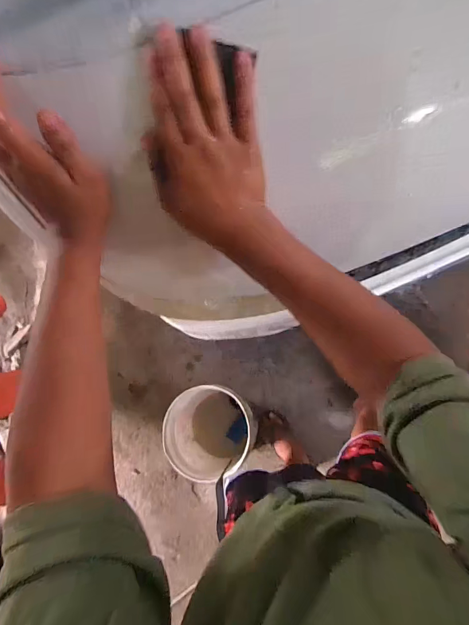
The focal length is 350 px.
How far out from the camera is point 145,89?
28.1 cm

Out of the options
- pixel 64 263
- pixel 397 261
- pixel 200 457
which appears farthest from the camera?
pixel 200 457

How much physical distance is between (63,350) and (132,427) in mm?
1306

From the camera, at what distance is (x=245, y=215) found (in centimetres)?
31.2

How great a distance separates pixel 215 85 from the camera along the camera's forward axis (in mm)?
281

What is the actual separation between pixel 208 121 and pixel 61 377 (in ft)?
0.822

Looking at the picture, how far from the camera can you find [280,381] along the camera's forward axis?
141.3cm

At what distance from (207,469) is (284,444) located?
0.289 m

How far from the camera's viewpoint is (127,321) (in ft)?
4.999

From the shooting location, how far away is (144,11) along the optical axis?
10.32 inches

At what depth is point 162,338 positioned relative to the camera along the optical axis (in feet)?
4.989

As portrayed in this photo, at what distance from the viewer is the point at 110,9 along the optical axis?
26.1cm

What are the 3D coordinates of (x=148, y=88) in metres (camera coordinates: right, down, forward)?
(-0.069, -0.178, 0.280)

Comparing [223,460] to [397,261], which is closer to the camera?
[397,261]

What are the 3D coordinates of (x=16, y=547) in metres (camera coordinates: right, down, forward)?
(-0.159, 0.172, 0.257)

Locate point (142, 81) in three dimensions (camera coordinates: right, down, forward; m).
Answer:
(-0.073, -0.183, 0.278)

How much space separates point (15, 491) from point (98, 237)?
22.4 centimetres

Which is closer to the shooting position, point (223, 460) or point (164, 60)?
point (164, 60)

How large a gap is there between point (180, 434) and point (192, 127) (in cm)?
113.6

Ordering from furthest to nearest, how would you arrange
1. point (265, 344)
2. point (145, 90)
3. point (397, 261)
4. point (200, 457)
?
point (265, 344) > point (200, 457) > point (397, 261) > point (145, 90)

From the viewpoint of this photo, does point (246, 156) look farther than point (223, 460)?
No

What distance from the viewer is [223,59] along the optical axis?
27.5cm

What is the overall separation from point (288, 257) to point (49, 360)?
0.231m
